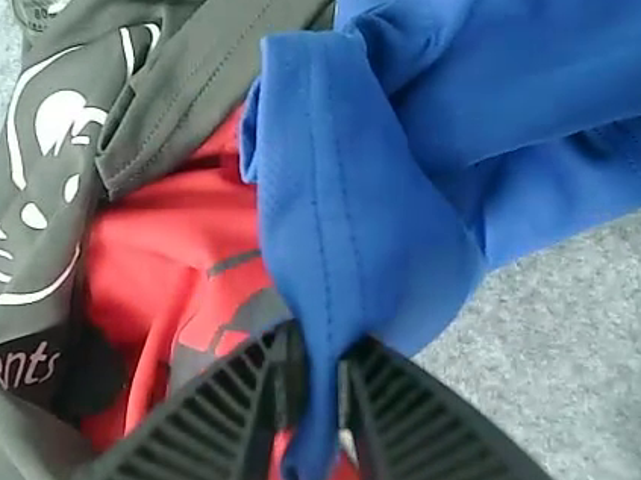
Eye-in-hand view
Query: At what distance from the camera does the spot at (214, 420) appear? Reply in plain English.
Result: The range from the camera to the spot at (214, 420) is 102 millimetres.
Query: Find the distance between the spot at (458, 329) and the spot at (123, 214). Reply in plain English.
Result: The distance separating the spot at (458, 329) and the spot at (123, 214) is roughly 131 millimetres.
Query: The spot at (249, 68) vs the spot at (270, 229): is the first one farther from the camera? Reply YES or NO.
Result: YES
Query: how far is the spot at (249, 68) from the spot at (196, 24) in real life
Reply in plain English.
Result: Straight-line distance, the spot at (196, 24) to the spot at (249, 68): 26 millimetres.
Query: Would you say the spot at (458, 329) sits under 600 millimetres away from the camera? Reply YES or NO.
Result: YES
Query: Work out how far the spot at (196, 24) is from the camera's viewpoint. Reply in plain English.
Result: The range from the camera to the spot at (196, 24) is 253 millimetres.
